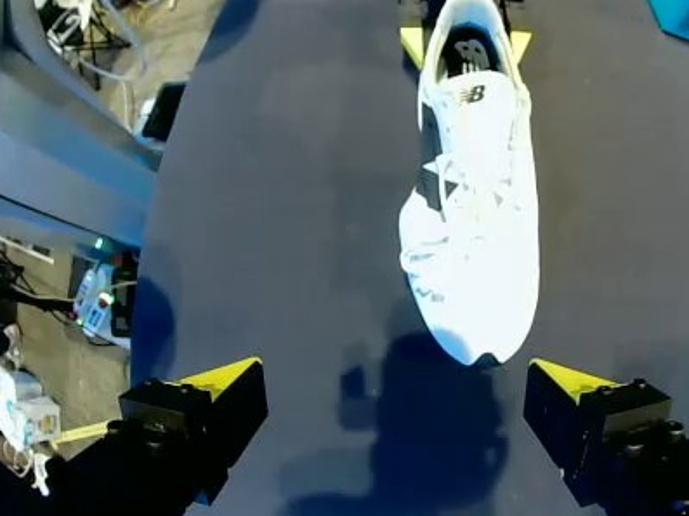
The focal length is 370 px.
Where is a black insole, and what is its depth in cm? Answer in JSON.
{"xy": [467, 49], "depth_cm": 31.3}
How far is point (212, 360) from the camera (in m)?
0.311
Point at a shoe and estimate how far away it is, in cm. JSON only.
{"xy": [471, 209], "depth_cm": 23.8}
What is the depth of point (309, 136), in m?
0.356
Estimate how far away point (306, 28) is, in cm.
39.7
